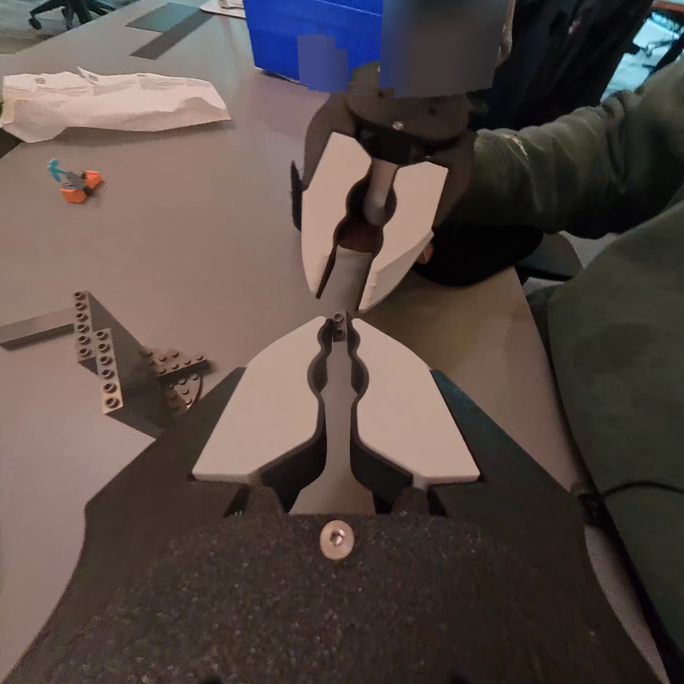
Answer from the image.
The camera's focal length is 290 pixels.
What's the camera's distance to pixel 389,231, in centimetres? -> From the lens, pixel 389,231 is about 14.7 centimetres away.
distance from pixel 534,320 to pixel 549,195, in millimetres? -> The distance separating pixel 534,320 and pixel 549,195 is roughly 117 millimetres.
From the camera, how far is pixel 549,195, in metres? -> The depth of pixel 549,195 is 0.268 metres.
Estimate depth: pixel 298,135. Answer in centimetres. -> From where the picture was taken, pixel 298,135 is about 41.4 centimetres away.
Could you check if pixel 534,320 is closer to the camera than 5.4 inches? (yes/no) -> No.
